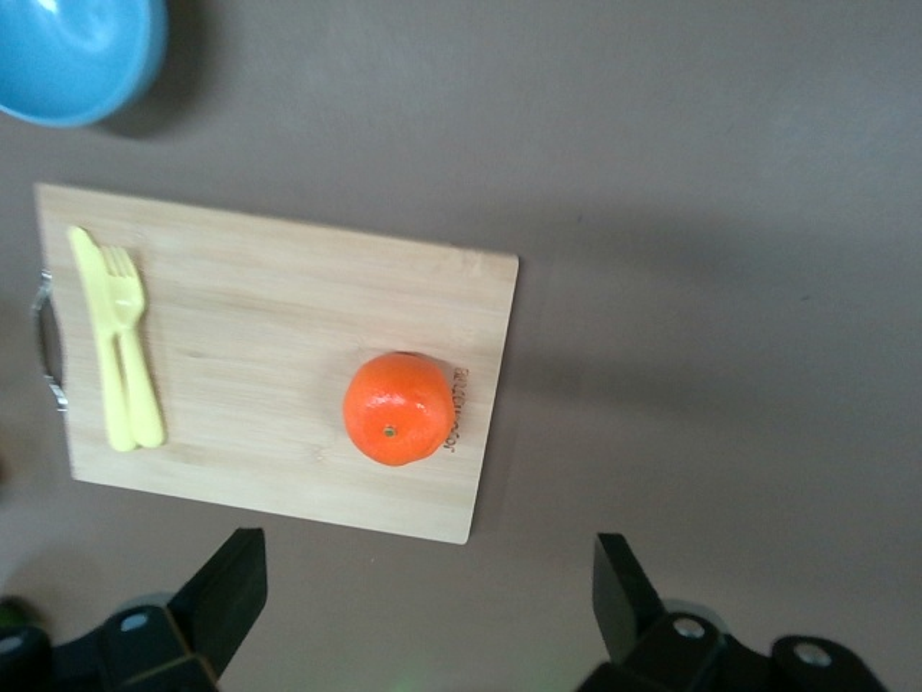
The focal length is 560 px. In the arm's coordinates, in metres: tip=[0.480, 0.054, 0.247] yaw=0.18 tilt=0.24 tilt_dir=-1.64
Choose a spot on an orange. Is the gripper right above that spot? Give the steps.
Orange: at (398, 410)
Spot straight below the gripper: (470, 331)
Offset right in the picture: about -0.044 m
Offset up in the picture: about -0.037 m
Picture right, in the arm's axes = (cos(yaw), sin(yaw)) = (cos(0.18), sin(0.18)) = (0.984, 0.179)
Picture up, in the arm's axes = (-sin(yaw), cos(yaw)) = (-0.179, 0.984)
Move = offset right * picture right + offset up * picture up = -0.044 * (0.984, 0.179) + (-0.037) * (-0.179, 0.984) = (-0.037, -0.044) m
New position = tip + move = (0.480, 0.054) + (-0.037, -0.044) = (0.443, 0.010) m
Length of the move = sqrt((-0.037)^2 + (-0.044)^2) = 0.057 m
Lined up (within 0.02 m)? 0.057 >= 0.02, so no
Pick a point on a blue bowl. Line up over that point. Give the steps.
Blue bowl: at (78, 58)
Spot straight below the gripper: (470, 331)
Offset right in the picture: about -0.238 m
Offset up in the picture: about 0.178 m
Picture right, in the arm's axes = (cos(yaw), sin(yaw)) = (cos(0.18), sin(0.18)) = (0.984, 0.179)
Picture up, in the arm's axes = (-sin(yaw), cos(yaw)) = (-0.179, 0.984)
Move = offset right * picture right + offset up * picture up = -0.238 * (0.984, 0.179) + 0.178 * (-0.179, 0.984) = (-0.266, 0.133) m
New position = tip + move = (0.480, 0.054) + (-0.266, 0.133) = (0.214, 0.187) m
Length of the move = sqrt((-0.266)^2 + 0.133^2) = 0.297 m
Lined up to begin with (within 0.02 m)? 0.297 >= 0.02, so no
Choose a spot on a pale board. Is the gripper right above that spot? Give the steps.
Pale board: at (267, 310)
Spot straight below the gripper: (470, 331)
Offset right in the picture: about -0.145 m
Offset up in the picture: about 0.015 m
Picture right, in the arm's axes = (cos(yaw), sin(yaw)) = (cos(0.18), sin(0.18)) = (0.984, 0.179)
Picture up, in the arm's axes = (-sin(yaw), cos(yaw)) = (-0.179, 0.984)
Move = offset right * picture right + offset up * picture up = -0.145 * (0.984, 0.179) + 0.015 * (-0.179, 0.984) = (-0.145, -0.011) m
New position = tip + move = (0.480, 0.054) + (-0.145, -0.011) = (0.335, 0.043) m
Length of the move = sqrt((-0.145)^2 + (-0.011)^2) = 0.145 m
Lined up (within 0.02 m)? 0.145 >= 0.02, so no
